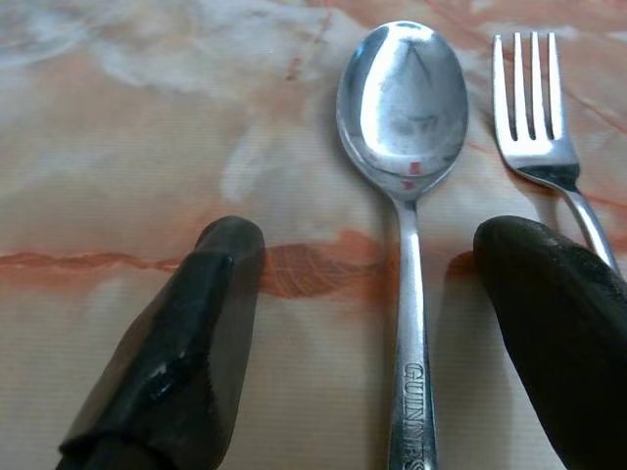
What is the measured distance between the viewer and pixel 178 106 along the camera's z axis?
0.13 metres

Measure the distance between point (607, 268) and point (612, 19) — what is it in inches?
5.64

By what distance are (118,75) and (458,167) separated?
12.2cm

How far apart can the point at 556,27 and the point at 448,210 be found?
3.97 inches

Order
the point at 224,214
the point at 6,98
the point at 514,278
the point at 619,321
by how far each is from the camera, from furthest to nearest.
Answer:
1. the point at 6,98
2. the point at 224,214
3. the point at 514,278
4. the point at 619,321

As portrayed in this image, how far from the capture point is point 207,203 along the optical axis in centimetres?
11.4

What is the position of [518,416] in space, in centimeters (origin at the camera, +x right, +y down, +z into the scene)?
(4.5, 4.0, 8.5)

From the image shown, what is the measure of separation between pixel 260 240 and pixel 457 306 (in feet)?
0.17

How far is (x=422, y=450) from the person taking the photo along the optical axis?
0.08 metres

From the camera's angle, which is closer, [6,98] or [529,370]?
[529,370]

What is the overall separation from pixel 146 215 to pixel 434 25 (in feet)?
0.42

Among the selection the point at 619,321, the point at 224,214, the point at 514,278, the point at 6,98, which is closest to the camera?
the point at 619,321

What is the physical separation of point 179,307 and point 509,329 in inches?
2.65

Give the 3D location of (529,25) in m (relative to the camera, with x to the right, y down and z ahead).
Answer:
(0.084, -0.082, 0.152)

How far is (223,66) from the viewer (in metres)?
0.14

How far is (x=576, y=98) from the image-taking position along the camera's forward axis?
0.13 meters

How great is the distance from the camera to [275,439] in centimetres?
8.4

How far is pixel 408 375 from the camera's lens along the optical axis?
0.287 ft

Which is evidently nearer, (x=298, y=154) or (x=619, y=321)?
(x=619, y=321)

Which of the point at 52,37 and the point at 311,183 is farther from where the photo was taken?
the point at 52,37

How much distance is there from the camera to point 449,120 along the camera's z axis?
0.381 ft

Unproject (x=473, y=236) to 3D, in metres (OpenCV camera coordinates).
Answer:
(0.044, 0.001, 0.108)

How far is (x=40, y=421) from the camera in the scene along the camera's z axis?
8.6cm
